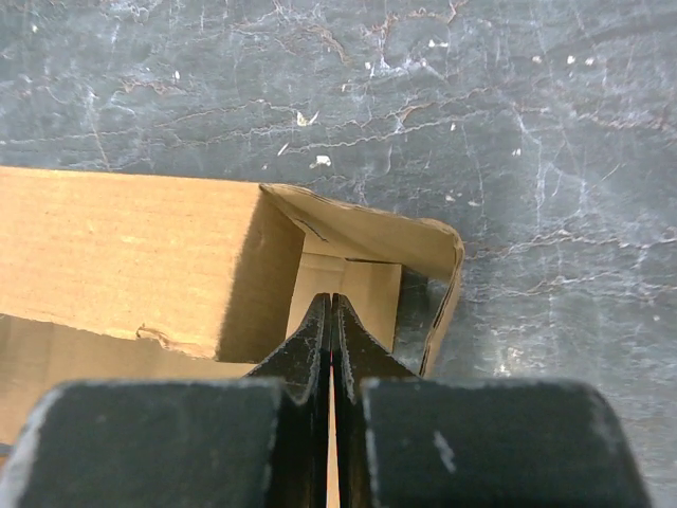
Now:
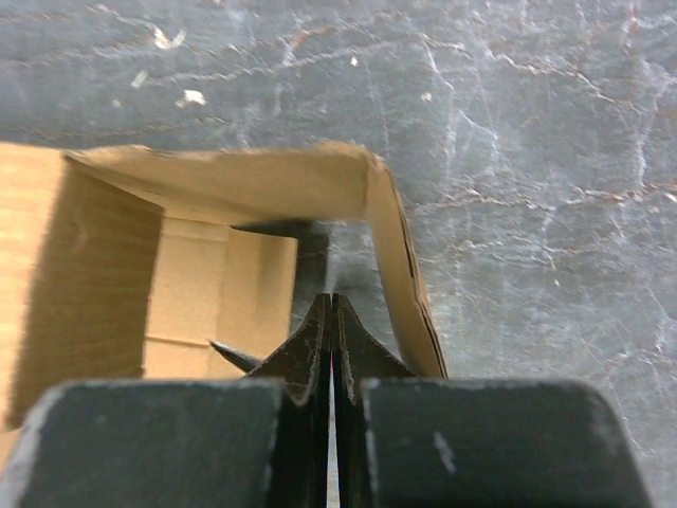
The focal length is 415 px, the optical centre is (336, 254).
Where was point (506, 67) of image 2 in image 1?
[590, 124]
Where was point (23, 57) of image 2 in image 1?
[204, 138]
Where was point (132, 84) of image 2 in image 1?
[278, 153]
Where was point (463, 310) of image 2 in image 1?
[558, 341]
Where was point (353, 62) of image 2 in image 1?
[452, 128]
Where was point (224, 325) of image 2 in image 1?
hidden
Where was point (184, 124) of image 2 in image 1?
[314, 181]
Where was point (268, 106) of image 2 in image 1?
[380, 165]
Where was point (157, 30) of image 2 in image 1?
[298, 113]
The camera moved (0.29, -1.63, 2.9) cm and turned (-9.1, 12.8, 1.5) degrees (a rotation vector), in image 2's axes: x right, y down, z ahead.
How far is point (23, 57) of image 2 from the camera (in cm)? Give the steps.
Same point in image 1: (204, 138)
Lens distortion: small
Corrected for the turn = (204, 138) rotated by (9.1, -12.8, -1.5) degrees = (74, 51)
Disparity in x = 74 - 23 = 51 px
Pixels from centre = 74 - 336 = -262 px
Depth = (focal length * move right - pixels from centre * move ahead) / disparity = (415 * 0.29 - (-262) * 2.9) / 51 = (120.35 - (-759.8)) / 51 = 880.15 / 51 = 17.3 cm
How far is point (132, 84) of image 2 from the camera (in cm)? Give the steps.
Same point in image 1: (278, 153)
Lens distortion: small
Corrected for the turn = (278, 153) rotated by (9.1, -12.8, -1.5) degrees = (168, 74)
Disparity in x = 168 - 132 = 36 px
Pixels from centre = 168 - 336 = -168 px
Depth = (focal length * move right - pixels from centre * move ahead) / disparity = (415 * 0.29 - (-168) * 2.9) / 36 = (120.35 - (-487.2)) / 36 = 607.55 / 36 = 16.9 cm
